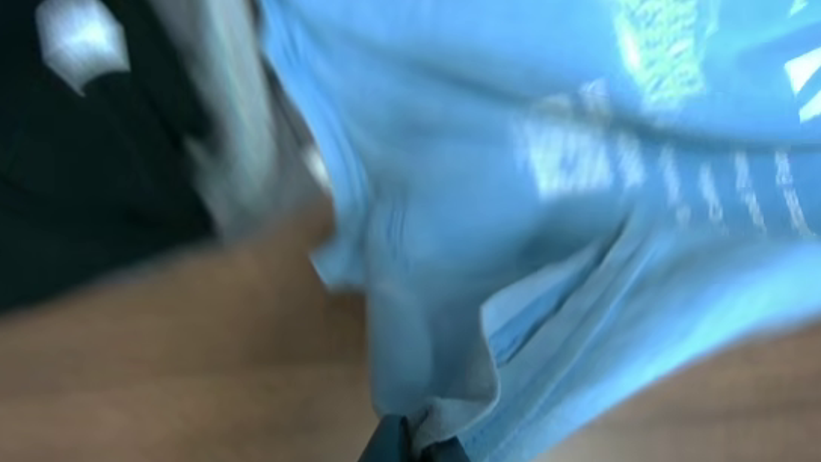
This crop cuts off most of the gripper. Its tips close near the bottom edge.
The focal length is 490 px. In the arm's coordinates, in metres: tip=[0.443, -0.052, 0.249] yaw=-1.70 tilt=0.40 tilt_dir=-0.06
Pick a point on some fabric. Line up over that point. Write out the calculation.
Fabric: at (65, 198)
Where the gripper would land: (426, 299)
Error right in the picture ≈ -0.191 m
Error up in the picture ≈ 0.059 m
Picture right, in the arm's axes = (cos(yaw), sin(yaw)) = (cos(-1.70), sin(-1.70)) = (-0.129, -0.992)
Picture up, in the arm's axes = (-sin(yaw), cos(yaw)) = (0.992, -0.129)
Move = error right * picture right + error up * picture up = -0.191 * (-0.129, -0.992) + 0.059 * (0.992, -0.129) = (0.083, 0.182) m
New position = tip + move = (0.443, -0.052) + (0.083, 0.182) = (0.526, 0.130) m
Distance to move = sqrt(0.083^2 + 0.182^2) = 0.200 m
Lined up already (within 0.02 m)? 0.200 >= 0.02, so no
